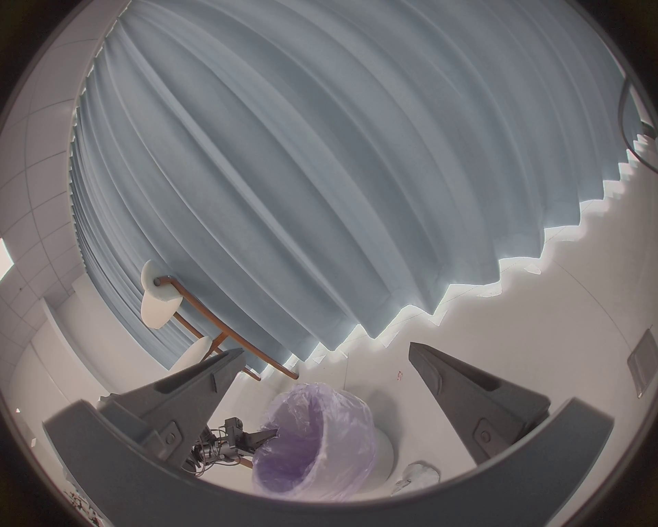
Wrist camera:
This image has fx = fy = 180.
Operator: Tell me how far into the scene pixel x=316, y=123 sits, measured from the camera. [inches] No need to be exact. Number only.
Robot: 13
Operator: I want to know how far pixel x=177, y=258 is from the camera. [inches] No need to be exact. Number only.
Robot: 27
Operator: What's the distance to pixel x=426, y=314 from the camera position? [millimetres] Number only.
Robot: 604
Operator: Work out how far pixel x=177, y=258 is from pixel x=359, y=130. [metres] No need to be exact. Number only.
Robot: 0.90
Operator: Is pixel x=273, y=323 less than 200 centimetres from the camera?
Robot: yes
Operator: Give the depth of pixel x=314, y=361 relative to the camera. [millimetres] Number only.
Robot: 807
